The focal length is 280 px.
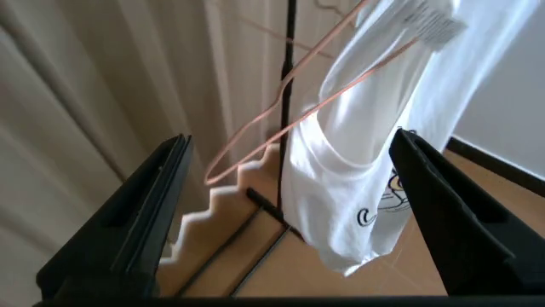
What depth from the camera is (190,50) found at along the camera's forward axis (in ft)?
2.291

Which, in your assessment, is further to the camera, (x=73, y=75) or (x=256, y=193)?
(x=256, y=193)

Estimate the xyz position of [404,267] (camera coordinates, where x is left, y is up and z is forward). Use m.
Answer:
(-0.566, -0.478, 1.143)

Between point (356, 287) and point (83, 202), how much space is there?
1.004 meters

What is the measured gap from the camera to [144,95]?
675 millimetres

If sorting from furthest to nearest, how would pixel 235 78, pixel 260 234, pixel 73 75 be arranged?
pixel 260 234 → pixel 235 78 → pixel 73 75

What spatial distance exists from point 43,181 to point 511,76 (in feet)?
5.303

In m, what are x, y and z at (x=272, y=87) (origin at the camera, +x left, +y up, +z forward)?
(-0.009, 0.255, 1.074)

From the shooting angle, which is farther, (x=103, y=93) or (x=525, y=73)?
(x=525, y=73)

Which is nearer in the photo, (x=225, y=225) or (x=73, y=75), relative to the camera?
(x=73, y=75)

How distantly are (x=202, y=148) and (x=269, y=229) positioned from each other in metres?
0.514

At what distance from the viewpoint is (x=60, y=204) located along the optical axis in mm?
670

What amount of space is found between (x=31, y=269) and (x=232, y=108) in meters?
0.711

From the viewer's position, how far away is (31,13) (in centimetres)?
43.1

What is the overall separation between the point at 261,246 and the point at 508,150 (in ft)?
4.146

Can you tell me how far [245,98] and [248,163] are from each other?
21.16 inches

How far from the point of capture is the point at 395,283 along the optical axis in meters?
1.103

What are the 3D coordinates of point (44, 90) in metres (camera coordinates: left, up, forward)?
(0.415, 0.115, 0.506)

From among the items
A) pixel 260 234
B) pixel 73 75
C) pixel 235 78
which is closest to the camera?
pixel 73 75

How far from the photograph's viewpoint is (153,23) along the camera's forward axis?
588mm

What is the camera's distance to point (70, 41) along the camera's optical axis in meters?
0.492

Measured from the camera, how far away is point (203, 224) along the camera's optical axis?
1.261m

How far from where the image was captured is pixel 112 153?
2.287ft
